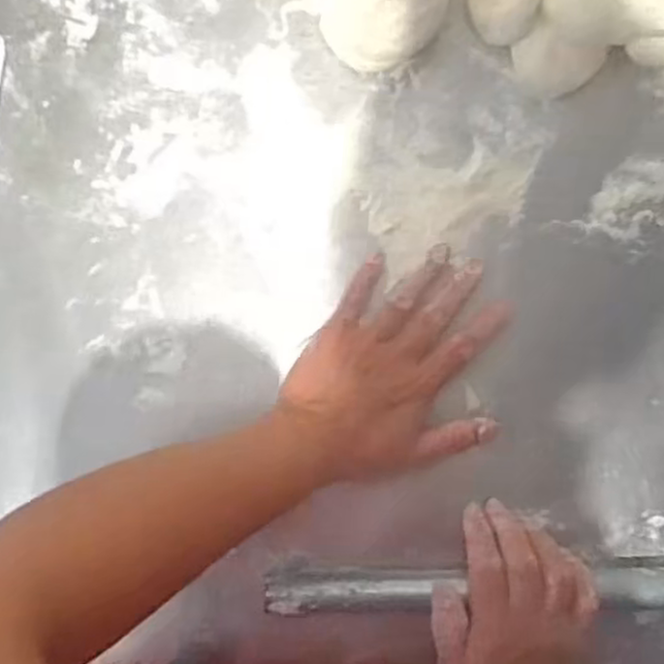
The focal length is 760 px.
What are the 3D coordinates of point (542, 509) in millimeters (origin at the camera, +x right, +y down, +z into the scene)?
(140, 118, 488)

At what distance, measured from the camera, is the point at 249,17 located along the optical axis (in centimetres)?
50.5

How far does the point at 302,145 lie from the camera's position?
50.3 cm

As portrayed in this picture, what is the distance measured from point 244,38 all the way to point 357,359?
0.729 ft

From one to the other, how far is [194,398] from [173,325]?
0.166 feet

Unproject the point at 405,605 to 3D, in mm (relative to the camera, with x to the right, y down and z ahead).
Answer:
(47, 174, 470)

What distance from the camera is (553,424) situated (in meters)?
0.496

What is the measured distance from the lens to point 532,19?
0.467 m

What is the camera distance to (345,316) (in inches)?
18.59

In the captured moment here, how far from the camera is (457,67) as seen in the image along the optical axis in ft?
1.634

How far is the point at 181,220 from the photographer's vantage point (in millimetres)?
504

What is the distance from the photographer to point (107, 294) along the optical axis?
1.662 ft

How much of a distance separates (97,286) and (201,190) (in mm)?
92

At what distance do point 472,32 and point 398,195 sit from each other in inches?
4.55

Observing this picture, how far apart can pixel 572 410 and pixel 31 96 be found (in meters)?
0.411

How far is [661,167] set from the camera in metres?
0.488

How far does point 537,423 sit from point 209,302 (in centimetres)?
23.1

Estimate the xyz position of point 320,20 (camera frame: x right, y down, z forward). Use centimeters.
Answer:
(-0.6, -19.6, 49.2)
